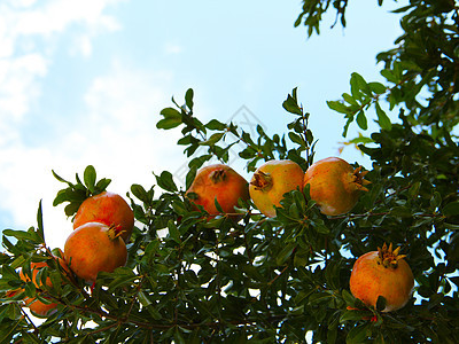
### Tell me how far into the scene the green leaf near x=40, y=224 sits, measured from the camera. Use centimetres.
112.5cm.

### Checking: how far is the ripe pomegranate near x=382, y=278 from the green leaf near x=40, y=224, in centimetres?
47.9cm.

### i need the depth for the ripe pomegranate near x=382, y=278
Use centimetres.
110.7cm.

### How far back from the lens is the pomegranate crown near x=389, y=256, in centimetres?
111.4cm.

